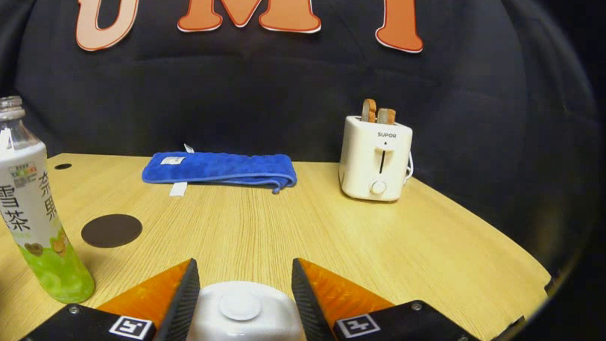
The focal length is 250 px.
What depth does the camera see point (182, 136) at? -> The depth is 69.8 centimeters.
Can you tell if point (153, 177) is more than 35 centimeters away from the camera? Yes or no? -> Yes.
What is the depth value of point (329, 4)? -> The camera is 60.5 centimeters from point (329, 4).
How far does the camera sit from point (275, 113)? -> It's about 73.4 centimeters away.
